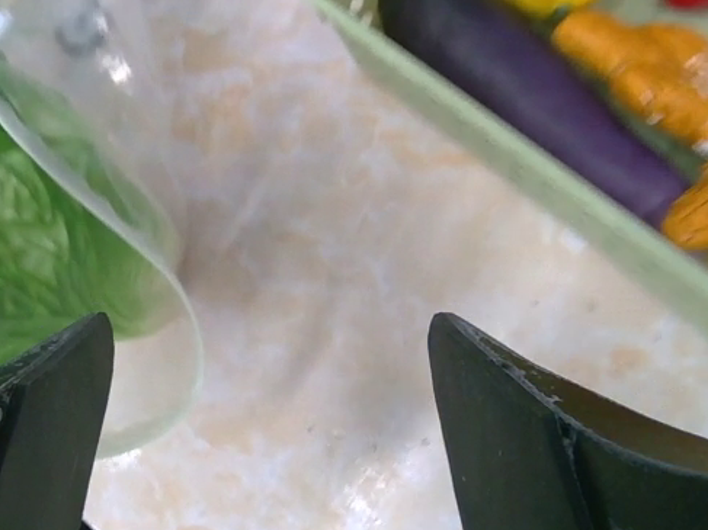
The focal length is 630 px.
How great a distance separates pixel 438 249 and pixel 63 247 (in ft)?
0.550

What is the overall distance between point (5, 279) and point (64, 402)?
0.094 meters

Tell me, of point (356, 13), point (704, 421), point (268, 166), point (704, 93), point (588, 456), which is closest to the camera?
point (588, 456)

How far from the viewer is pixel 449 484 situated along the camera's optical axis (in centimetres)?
27.9

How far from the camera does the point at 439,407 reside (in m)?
0.143

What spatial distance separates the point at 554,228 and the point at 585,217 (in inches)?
1.99

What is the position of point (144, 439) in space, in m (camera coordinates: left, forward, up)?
(0.105, 0.308, -0.087)

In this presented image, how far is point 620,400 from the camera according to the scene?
0.887 feet

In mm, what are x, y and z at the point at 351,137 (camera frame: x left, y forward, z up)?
(2, 315, 64)

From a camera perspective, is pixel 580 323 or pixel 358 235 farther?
pixel 358 235

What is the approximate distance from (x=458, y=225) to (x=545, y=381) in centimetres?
19.4

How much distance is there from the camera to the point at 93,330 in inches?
4.93

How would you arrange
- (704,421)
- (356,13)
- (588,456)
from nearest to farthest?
(588,456), (704,421), (356,13)

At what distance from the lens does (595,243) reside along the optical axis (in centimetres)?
27.6

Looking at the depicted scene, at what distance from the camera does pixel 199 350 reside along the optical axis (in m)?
0.308

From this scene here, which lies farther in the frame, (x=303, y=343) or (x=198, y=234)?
(x=198, y=234)

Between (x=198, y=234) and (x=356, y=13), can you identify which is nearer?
(x=356, y=13)

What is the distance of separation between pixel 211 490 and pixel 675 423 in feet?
0.670

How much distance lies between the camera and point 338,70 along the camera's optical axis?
32.2 centimetres

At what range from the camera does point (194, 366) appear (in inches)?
12.34

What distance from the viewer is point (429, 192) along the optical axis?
30.2 cm

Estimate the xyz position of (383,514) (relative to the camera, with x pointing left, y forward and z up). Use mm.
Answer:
(-12, 283, -110)
